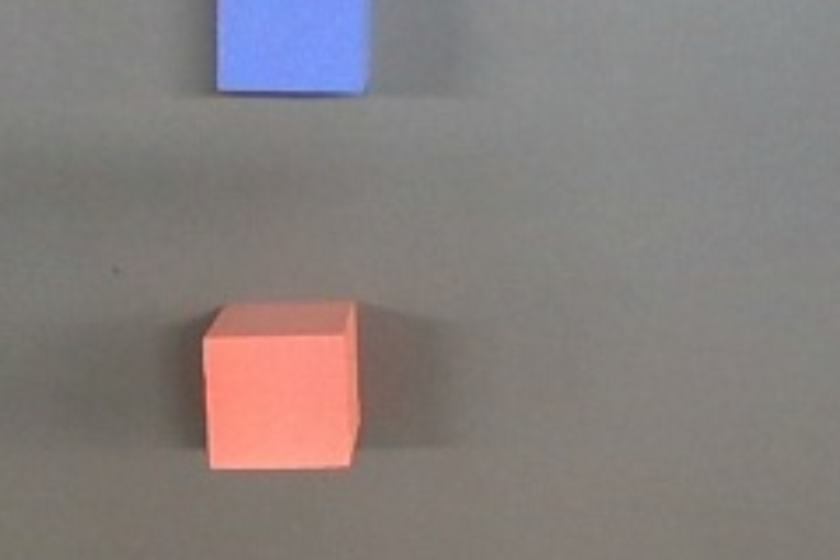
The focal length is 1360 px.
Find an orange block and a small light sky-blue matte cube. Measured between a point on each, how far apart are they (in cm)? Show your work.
Orange block: at (278, 358), depth: about 58.5 cm
Small light sky-blue matte cube: at (292, 1), depth: about 55.7 cm
Difference in the image plane: about 15.0 cm
Depth difference = 58.5 - 55.7 = 2.8 cm
Total distance = sqrt(difference in the image plane^2 + depth difference^2) = sqrt(15.0^2 + 2.8^2) = 15.3 cm
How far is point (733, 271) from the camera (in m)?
0.636
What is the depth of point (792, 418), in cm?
64.7
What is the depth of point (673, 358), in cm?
64.3
